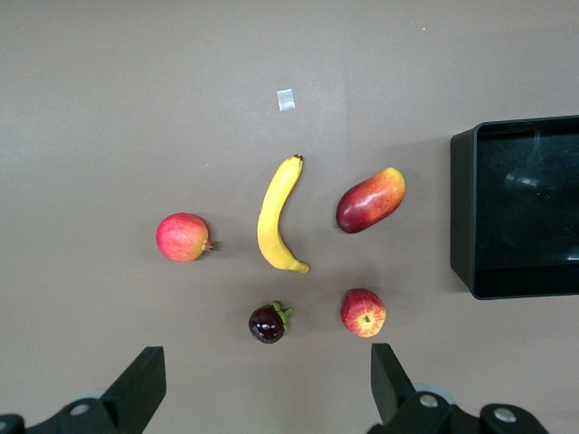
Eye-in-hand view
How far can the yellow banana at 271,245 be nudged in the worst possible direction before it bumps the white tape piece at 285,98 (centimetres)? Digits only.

7.0

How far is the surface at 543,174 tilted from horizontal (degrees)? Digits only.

0

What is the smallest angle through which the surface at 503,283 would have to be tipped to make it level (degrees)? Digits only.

88

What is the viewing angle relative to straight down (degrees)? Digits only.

10

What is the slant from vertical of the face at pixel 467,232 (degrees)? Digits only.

3

